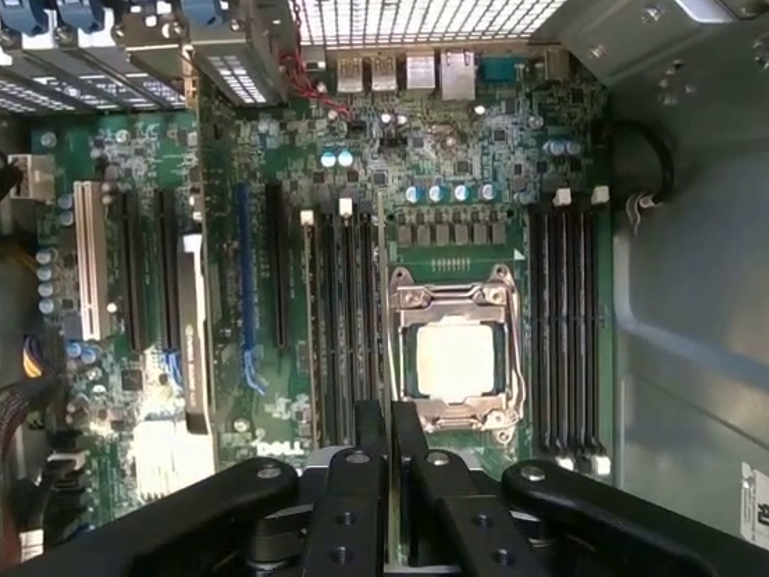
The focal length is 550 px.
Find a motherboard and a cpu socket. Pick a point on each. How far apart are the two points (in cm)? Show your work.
Motherboard: at (256, 270), depth ≈ 30.7 cm
Cpu socket: at (454, 332), depth ≈ 30.2 cm
Offset in the image plane ≈ 11.5 cm
Depth offset = 30.7 − 30.2 = 0.5 cm
Straight-line distance = √(offset in the image plane² + depth offset²) = √(11.5² + 0.5²) = 11.5 cm
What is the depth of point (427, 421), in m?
0.305
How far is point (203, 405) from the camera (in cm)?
24.0
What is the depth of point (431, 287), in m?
0.302
